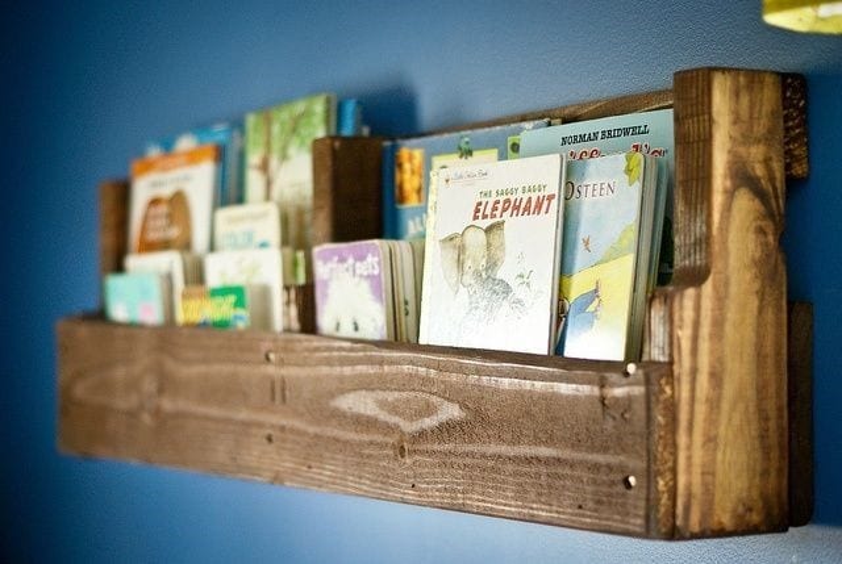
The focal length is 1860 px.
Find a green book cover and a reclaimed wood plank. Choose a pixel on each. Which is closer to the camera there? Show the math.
Green book cover: at (297, 162), depth ≈ 212.8 cm
Reclaimed wood plank: at (374, 420), depth ≈ 183.7 cm
Compare the depths: 183.7 < 212.8
Answer: reclaimed wood plank
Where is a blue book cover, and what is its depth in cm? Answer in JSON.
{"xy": [604, 257], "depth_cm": 165.2}
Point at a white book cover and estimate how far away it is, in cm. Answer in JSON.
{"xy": [492, 255], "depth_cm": 173.6}
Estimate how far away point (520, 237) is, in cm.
170.9
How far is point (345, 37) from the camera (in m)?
2.144
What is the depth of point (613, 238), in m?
1.645
